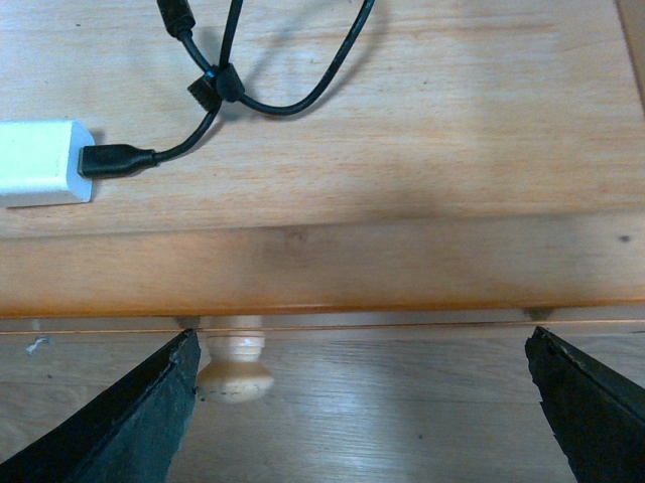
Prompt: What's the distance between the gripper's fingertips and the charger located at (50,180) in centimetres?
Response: 13.6 centimeters

